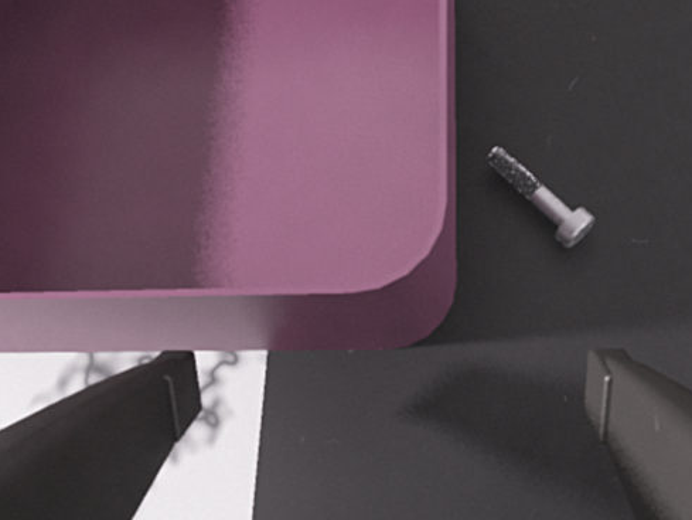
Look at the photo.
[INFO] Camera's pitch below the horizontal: 66°
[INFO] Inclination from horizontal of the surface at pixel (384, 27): 0°
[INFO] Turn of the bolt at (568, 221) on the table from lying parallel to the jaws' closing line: 48°
